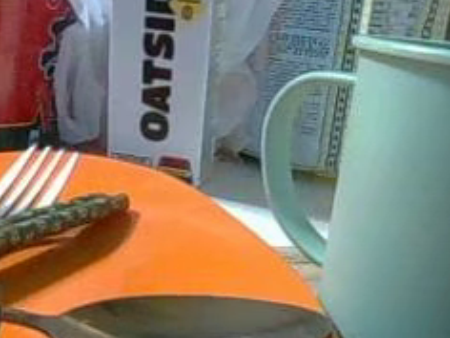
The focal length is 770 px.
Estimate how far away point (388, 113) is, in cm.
17.6
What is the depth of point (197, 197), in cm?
27.1
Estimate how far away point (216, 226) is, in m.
0.249
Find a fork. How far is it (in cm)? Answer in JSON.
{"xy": [35, 178], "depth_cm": 26.3}
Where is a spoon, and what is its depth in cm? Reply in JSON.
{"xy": [163, 335], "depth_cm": 17.4}
